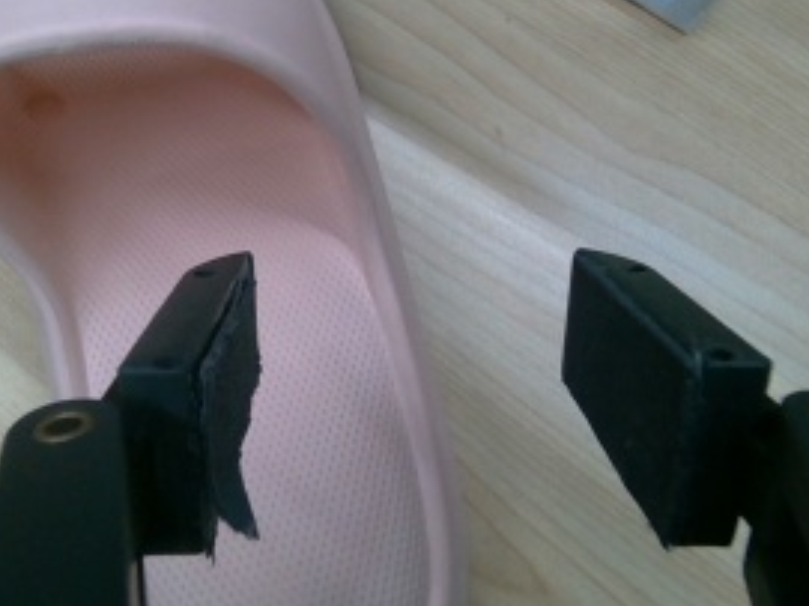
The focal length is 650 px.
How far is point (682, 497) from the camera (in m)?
0.074
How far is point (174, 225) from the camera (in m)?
0.165
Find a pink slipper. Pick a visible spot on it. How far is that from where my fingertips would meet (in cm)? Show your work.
Where the fingertips would meet: at (411, 291), depth ≈ 11.2 cm
Pink slipper: at (138, 123), depth ≈ 17.9 cm
Ahead = object depth − fingertip depth = 17.9 − 11.2 = 6.7 cm
Right of the fingertips ≈ -7.0 cm
Down from the fingertips ≈ -4.2 cm
Distance = √(ahead² + right² + down²) = √(6.7² + (-7.0)² + (-4.2)²) = 10.6 cm
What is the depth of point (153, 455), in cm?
7.0
